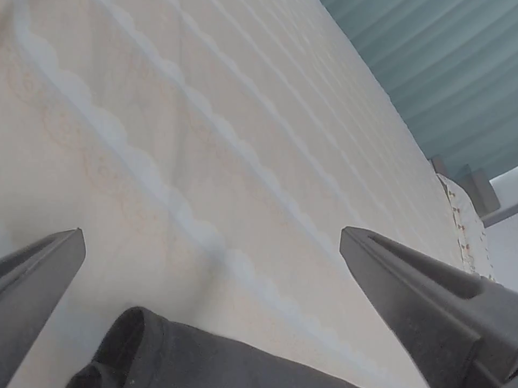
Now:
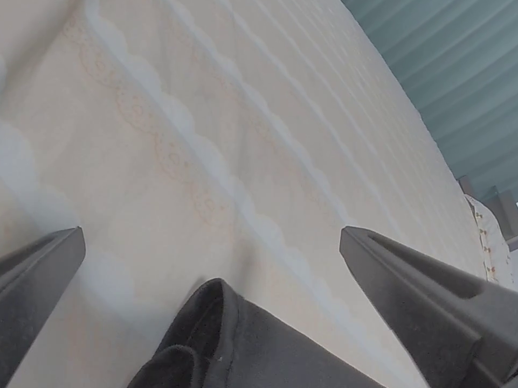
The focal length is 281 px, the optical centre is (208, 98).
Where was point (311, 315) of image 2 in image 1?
[256, 315]
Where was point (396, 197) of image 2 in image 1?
[359, 186]
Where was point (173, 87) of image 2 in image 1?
[105, 99]
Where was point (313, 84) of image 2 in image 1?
[268, 79]
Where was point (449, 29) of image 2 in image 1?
[420, 13]
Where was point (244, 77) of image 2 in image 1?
[187, 79]
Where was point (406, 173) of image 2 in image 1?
[372, 160]
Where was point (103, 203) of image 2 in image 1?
[30, 221]
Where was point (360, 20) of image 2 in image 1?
[331, 5]
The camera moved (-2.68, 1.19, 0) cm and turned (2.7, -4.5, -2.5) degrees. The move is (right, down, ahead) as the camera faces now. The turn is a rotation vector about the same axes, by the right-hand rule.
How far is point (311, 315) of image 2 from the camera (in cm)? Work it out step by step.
In image 1: (256, 315)
Lens distortion: too large to triangulate
Estimated depth ≈ 13.4 cm
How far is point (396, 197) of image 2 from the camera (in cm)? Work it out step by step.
In image 1: (359, 186)
Lens distortion: too large to triangulate
Estimated depth ≈ 31.6 cm
